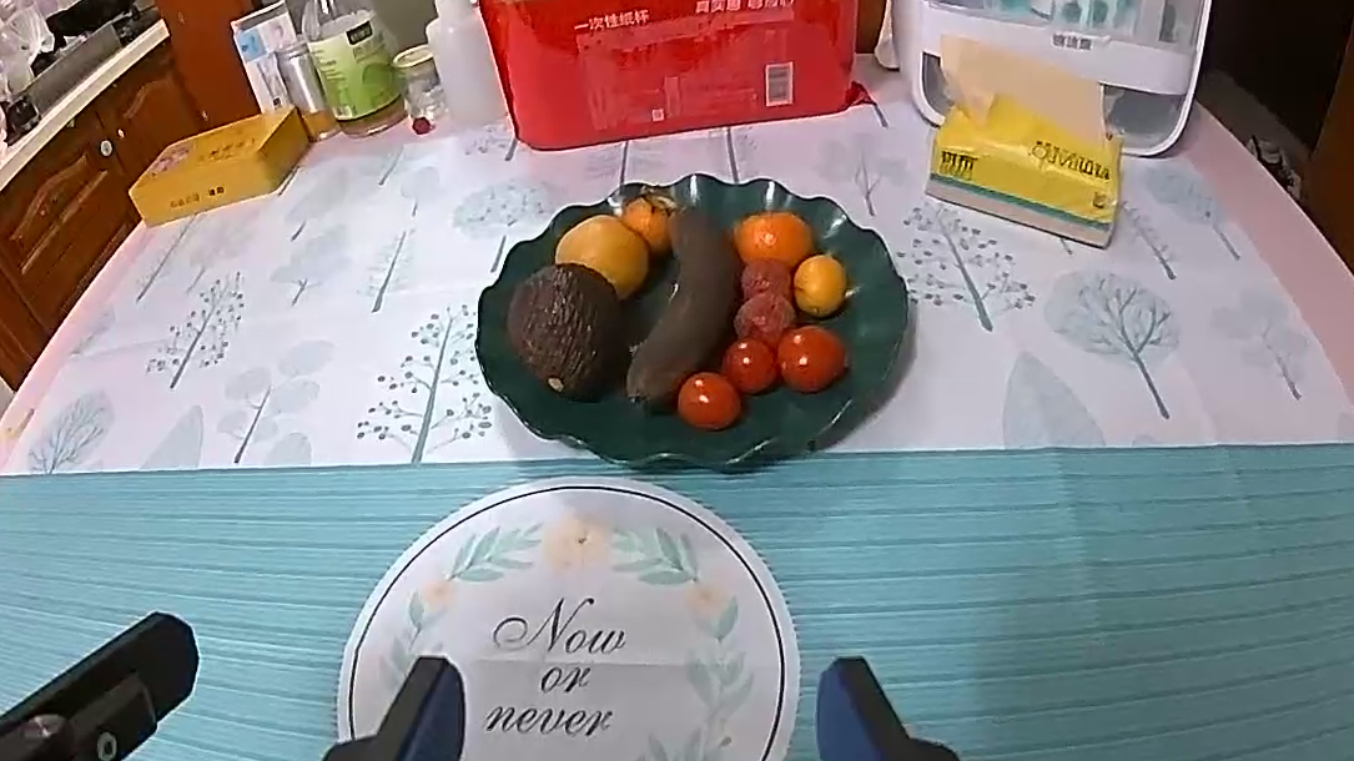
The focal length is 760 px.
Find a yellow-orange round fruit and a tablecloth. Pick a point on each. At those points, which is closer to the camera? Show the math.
Yellow-orange round fruit: at (603, 255), depth: about 41.7 cm
Tablecloth: at (263, 351), depth: about 48.4 cm
Compare the depths: 41.7 < 48.4
Answer: yellow-orange round fruit
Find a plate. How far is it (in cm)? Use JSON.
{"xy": [869, 394], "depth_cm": 38.6}
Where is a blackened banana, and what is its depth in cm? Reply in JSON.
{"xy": [688, 326], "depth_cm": 38.3}
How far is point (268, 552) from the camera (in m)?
0.377
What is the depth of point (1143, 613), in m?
0.289
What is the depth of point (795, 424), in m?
0.366
